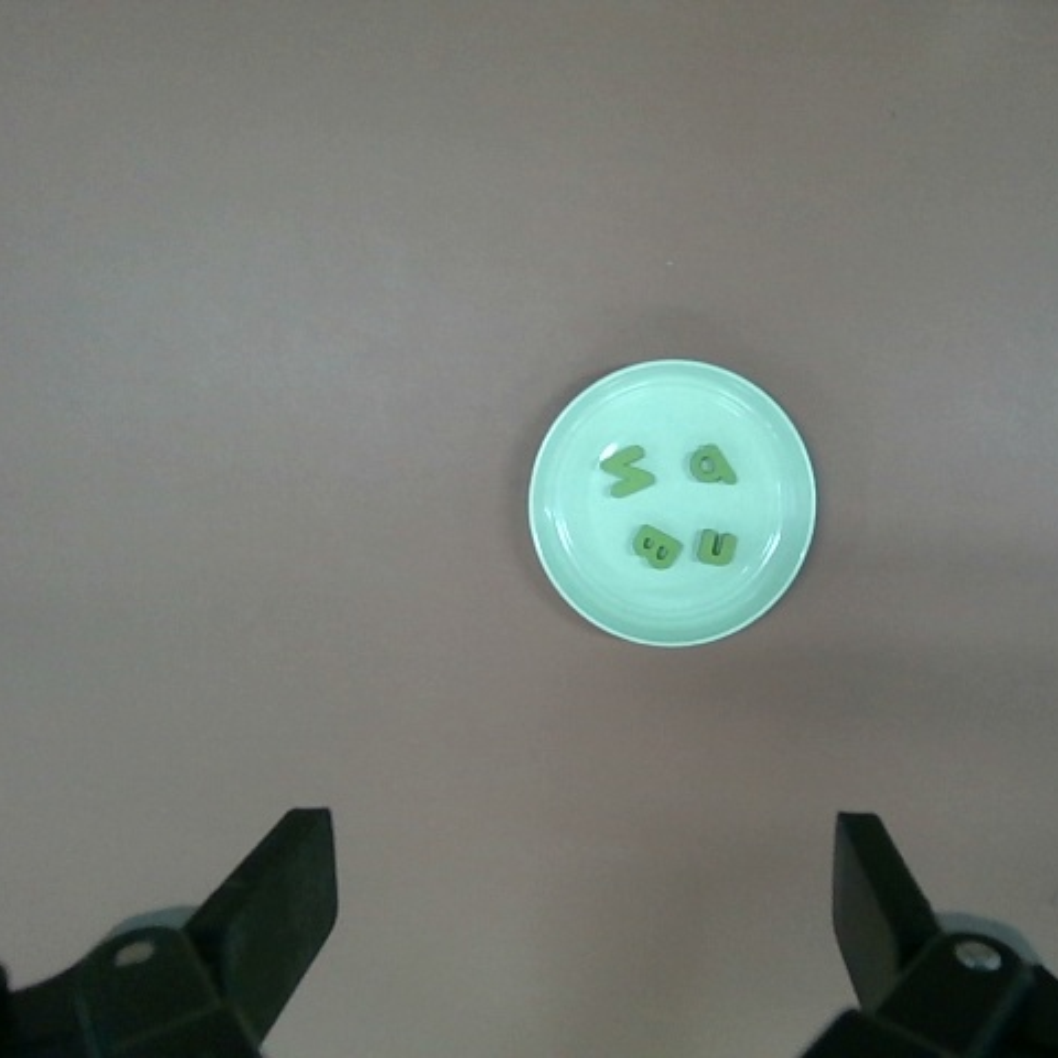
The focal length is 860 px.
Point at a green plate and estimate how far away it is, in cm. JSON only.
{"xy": [671, 497], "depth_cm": 61.4}
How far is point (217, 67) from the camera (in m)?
0.57
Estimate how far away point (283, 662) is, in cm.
62.1
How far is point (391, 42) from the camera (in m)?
0.57
